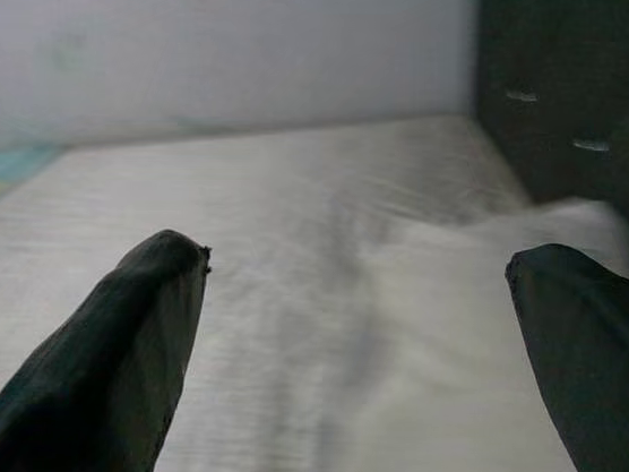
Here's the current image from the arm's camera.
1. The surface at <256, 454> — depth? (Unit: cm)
I'd say 49.3 centimetres.
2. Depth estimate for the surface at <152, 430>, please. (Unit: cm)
It's 7.6 centimetres away.
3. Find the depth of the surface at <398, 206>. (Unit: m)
It's 0.888 metres away.
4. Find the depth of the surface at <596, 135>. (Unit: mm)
About 578 millimetres from the camera.
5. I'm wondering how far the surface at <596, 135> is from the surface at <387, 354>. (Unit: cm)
Looks like 41.1 centimetres.
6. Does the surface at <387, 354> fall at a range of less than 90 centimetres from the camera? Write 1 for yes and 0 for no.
1
